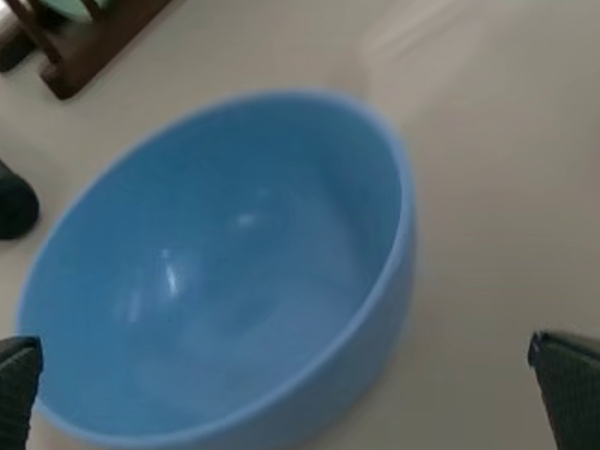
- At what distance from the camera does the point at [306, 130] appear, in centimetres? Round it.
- I'd estimate 25 centimetres.
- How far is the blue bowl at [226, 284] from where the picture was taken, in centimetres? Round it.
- I'd estimate 27 centimetres.
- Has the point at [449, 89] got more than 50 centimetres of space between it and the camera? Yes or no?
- No
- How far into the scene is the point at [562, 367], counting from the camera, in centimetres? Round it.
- Roughly 10 centimetres from the viewpoint.
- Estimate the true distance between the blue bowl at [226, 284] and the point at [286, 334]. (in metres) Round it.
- ~0.04 metres
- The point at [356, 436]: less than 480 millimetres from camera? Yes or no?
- Yes
